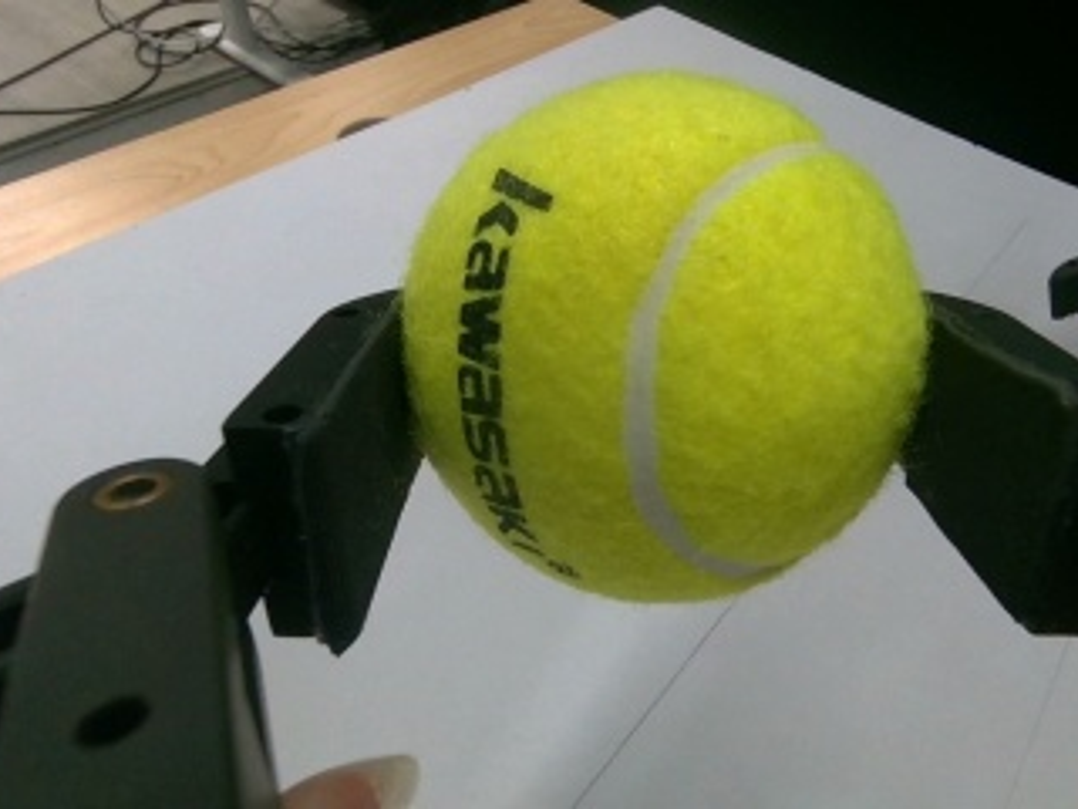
Question: What does the tennis ball measure across?
Options: 10.2 centimetres | 5.5 centimetres
Answer: 5.5 centimetres

